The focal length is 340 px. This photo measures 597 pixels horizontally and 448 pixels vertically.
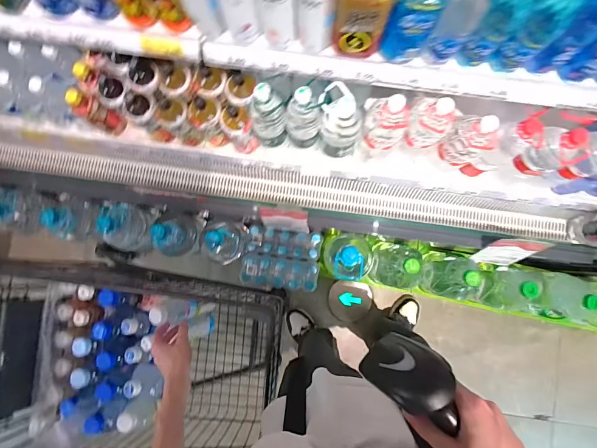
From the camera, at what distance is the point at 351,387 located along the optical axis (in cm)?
53.2

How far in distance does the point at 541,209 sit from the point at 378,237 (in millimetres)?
519

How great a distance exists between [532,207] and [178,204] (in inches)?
47.75

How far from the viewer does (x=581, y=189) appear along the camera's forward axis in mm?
967

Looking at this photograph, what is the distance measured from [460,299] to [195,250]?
3.311 ft

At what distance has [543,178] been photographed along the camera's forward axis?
95.5cm

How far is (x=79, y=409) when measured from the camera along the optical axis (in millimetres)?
759

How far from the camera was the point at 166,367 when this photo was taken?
0.579 m

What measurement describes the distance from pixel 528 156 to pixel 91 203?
4.764 feet

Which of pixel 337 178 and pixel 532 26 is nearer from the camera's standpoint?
pixel 532 26

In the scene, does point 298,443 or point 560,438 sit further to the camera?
point 560,438

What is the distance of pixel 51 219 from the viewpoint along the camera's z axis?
1112 mm

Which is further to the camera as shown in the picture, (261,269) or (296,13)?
(261,269)

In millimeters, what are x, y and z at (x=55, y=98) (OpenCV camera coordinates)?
(-667, -344, 939)

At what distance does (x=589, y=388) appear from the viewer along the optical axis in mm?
1455

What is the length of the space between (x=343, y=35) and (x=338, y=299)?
3.339ft

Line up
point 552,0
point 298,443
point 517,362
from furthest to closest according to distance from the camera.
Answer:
point 517,362, point 552,0, point 298,443

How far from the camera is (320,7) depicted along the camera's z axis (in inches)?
21.68

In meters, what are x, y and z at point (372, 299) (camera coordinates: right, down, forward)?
(0.300, 0.305, 1.381)

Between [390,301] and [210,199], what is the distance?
0.820 m

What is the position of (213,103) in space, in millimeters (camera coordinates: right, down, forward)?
(-216, -307, 873)

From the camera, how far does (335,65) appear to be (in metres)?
0.690

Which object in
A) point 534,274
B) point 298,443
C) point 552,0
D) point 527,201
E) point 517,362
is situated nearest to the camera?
point 298,443
